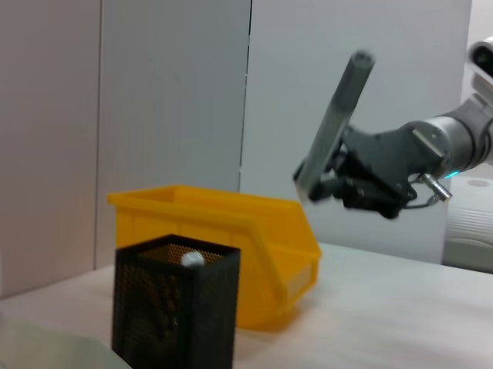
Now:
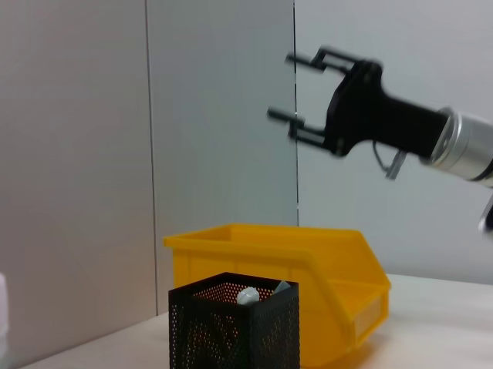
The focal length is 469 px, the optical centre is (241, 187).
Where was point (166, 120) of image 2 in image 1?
[116, 74]
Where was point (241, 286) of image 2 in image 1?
[186, 249]
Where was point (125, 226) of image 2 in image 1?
[67, 180]
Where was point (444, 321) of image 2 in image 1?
[365, 289]
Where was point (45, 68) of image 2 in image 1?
out of view
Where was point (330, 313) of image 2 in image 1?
[266, 278]
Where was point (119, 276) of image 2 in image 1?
[58, 230]
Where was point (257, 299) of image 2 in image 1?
[201, 262]
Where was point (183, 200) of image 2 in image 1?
[128, 158]
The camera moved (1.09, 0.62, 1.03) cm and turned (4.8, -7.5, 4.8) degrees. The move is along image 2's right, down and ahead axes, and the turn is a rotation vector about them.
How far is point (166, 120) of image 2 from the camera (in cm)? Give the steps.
Same point in image 1: (116, 74)
Lens distortion: small
Corrected for the turn = (116, 74) rotated by (-4.8, 7.5, -4.8) degrees = (174, 125)
Disparity in x = 174 − 166 = 8 px, too small to triangulate
Depth by eye ≈ 65.4 cm
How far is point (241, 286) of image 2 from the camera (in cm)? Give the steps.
Same point in image 1: (186, 249)
Lens distortion: small
Corrected for the turn = (186, 249) rotated by (-4.8, 7.5, -4.8) degrees = (254, 291)
Disparity in x = 254 − 241 = 13 px
Pixels from centre = 254 − 241 = 13 px
Depth = (focal length × move right − pixels from centre × move ahead) / disparity = (469 × 1.09 − 13 × 1.03) / 13 = (511.21 − 13.39) / 13 = 497.82 / 13 = 38.3 cm
